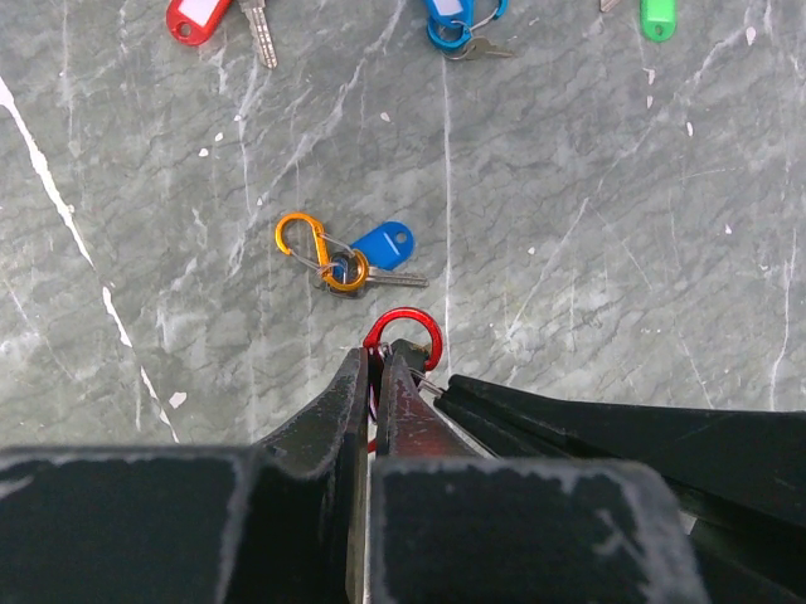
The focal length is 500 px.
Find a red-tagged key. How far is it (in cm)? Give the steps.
Position in the image: (199, 18)
Edges: (168, 22), (218, 22)
Size in pixels = 218 - 168 = 50 px
Real size ~ 2.4 cm
Depth = focal length * real size / size in pixels = 500 * 2.4 / 50 = 24.0 cm
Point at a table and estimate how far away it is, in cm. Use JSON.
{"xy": [605, 227], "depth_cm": 28.7}
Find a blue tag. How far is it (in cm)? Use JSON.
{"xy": [450, 25], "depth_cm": 25.3}
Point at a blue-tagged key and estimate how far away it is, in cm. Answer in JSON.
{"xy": [382, 247], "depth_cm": 25.8}
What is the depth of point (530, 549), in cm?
2.9
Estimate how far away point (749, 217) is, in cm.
30.8
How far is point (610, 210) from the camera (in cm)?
28.7
